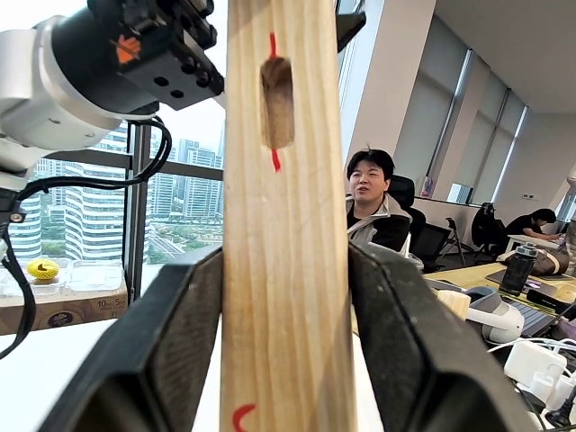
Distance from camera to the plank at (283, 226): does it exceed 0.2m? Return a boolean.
false

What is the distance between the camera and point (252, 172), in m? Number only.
0.091

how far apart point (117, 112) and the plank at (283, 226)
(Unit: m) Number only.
0.135

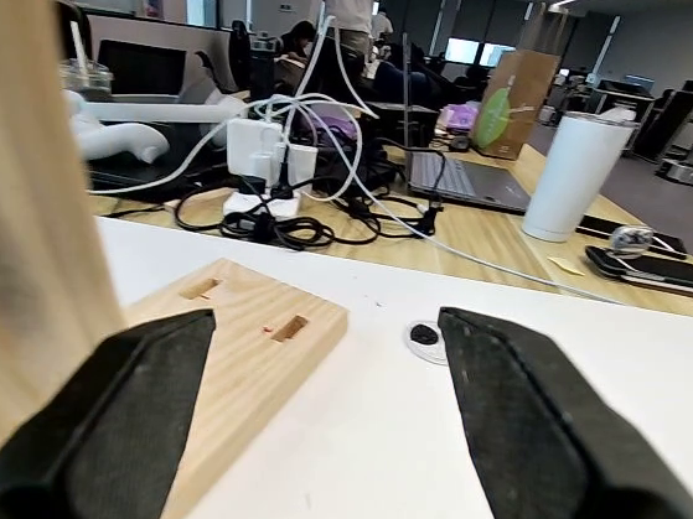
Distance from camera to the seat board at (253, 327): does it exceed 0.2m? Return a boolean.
true

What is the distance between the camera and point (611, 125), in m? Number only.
0.514

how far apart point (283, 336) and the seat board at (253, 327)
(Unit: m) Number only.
0.023

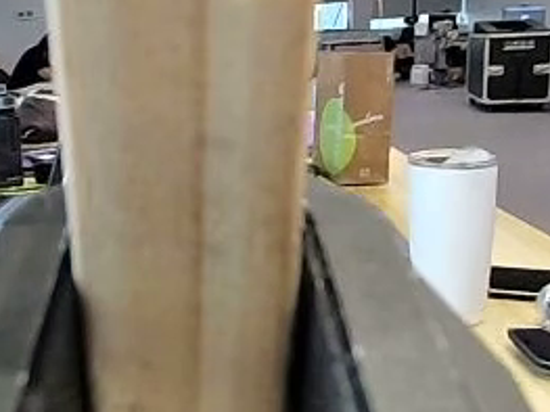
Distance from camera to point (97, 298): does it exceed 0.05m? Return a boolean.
true

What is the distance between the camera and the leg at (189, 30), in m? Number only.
0.057

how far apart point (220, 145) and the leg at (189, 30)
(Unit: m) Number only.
0.011

